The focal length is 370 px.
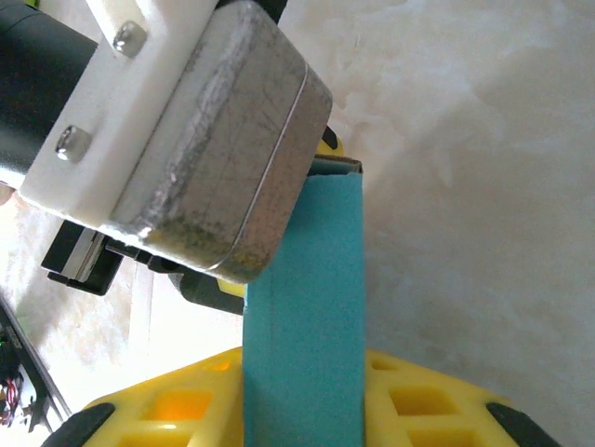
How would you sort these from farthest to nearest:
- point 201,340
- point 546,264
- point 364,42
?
point 201,340
point 364,42
point 546,264

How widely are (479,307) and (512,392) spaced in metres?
0.037

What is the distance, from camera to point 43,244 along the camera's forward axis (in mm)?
414

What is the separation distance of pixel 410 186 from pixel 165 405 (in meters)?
0.143

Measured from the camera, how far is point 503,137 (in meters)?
0.154

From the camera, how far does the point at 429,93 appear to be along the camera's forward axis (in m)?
0.171

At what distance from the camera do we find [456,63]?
164 millimetres

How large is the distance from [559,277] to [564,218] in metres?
0.023

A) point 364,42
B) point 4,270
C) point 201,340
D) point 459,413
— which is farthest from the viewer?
point 4,270

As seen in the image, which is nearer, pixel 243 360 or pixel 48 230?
pixel 243 360

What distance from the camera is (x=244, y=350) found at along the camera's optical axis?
0.246 feet

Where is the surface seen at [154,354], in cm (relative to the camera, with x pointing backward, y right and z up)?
(-29.4, -11.5, -10.2)

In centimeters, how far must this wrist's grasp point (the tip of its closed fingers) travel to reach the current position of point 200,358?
19.2

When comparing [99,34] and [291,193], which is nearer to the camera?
[291,193]

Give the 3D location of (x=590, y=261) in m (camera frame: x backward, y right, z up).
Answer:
(-0.137, 0.111, -0.013)

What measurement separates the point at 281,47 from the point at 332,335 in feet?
0.172

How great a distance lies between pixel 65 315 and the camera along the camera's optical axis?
15.08 inches

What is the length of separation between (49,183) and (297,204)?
44 millimetres

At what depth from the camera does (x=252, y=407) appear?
7.3 centimetres

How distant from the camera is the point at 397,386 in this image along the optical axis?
7.1 cm

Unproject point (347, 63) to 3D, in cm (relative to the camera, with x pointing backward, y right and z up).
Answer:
(-19.5, 2.7, 8.8)

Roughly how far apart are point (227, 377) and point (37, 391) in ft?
1.517

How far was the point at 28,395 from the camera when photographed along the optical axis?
41.8 cm

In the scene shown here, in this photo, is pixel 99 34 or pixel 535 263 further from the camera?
pixel 99 34

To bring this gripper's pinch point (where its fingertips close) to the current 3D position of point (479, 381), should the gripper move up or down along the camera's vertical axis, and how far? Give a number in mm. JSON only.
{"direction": "down", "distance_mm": 32}

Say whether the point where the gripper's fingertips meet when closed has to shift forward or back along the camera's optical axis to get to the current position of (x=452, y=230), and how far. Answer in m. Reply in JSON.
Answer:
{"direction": "forward", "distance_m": 0.072}

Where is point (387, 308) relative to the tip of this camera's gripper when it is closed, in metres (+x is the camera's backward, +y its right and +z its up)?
(-0.090, 0.044, -0.005)
